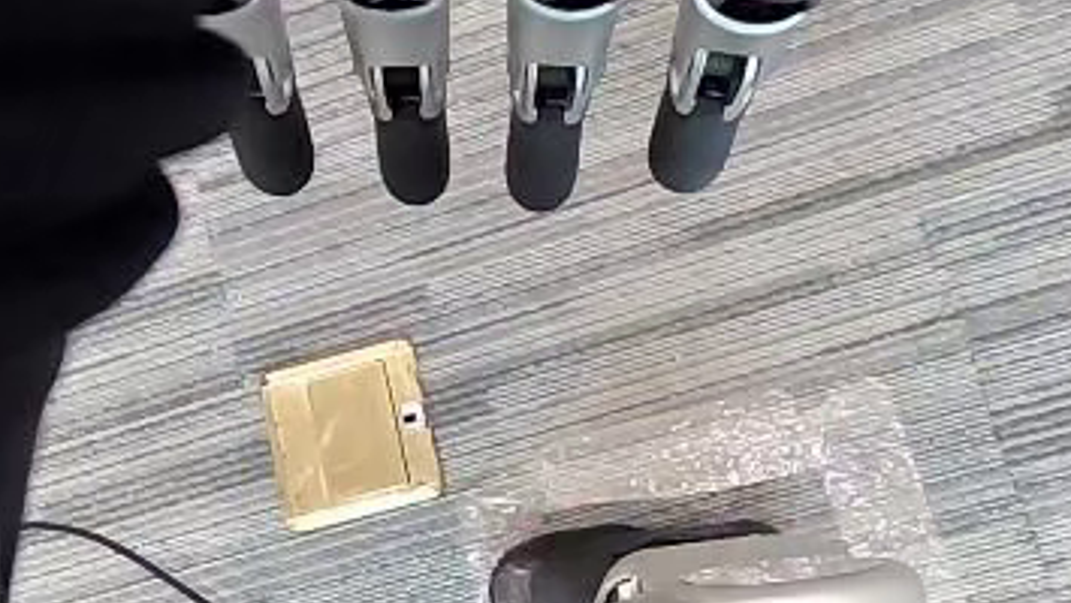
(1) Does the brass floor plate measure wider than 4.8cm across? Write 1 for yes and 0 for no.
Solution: 1
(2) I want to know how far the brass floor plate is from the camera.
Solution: 62.5cm
